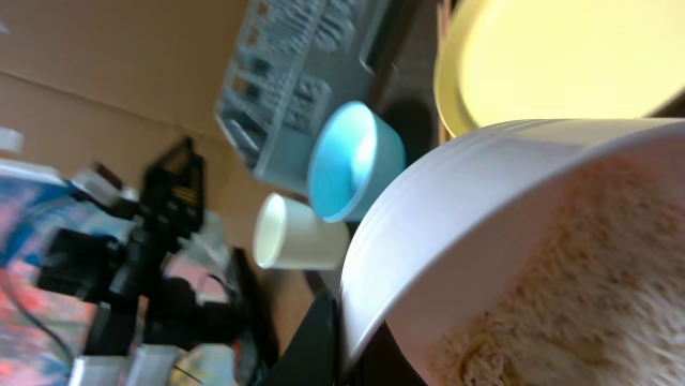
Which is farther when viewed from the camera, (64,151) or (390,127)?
(64,151)

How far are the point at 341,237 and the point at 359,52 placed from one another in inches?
8.12

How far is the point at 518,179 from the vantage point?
2.40 inches

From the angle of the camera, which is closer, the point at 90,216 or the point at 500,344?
the point at 500,344

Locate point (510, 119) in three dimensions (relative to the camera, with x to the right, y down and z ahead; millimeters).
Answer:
(119, -50, 241)

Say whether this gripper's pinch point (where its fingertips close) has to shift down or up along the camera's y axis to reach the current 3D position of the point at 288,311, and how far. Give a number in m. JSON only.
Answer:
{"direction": "down", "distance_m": 0.126}

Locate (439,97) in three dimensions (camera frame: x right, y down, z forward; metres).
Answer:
(0.082, -0.077, 0.284)

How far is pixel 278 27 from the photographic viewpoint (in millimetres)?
772

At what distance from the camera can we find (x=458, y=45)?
0.290 metres

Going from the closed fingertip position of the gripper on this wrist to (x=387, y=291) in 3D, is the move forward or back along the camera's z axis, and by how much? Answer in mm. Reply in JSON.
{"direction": "back", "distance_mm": 26}

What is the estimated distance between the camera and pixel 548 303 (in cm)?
13.2

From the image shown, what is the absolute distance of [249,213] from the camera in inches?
28.73

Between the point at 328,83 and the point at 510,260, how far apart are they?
1.004 feet

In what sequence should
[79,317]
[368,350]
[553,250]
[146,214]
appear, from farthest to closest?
1. [79,317]
2. [146,214]
3. [553,250]
4. [368,350]

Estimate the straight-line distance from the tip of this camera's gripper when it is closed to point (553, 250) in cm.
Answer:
8.8

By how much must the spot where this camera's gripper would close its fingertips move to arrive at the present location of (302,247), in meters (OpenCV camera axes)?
(-0.036, 0.019, 0.245)

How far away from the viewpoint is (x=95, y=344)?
414mm

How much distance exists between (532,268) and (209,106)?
3.051 ft

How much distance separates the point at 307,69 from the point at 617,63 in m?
0.272

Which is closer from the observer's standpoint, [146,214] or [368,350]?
[368,350]

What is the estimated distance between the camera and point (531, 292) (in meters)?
0.133

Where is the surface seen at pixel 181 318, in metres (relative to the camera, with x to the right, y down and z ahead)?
(-0.213, 0.171, 0.465)

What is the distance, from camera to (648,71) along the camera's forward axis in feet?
0.577

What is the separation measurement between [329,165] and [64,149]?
788 mm

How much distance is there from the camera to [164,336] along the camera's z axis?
449 millimetres

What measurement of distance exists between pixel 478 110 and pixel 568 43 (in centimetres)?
6.9

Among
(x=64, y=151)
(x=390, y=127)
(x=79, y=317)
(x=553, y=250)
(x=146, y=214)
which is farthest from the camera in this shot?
(x=79, y=317)
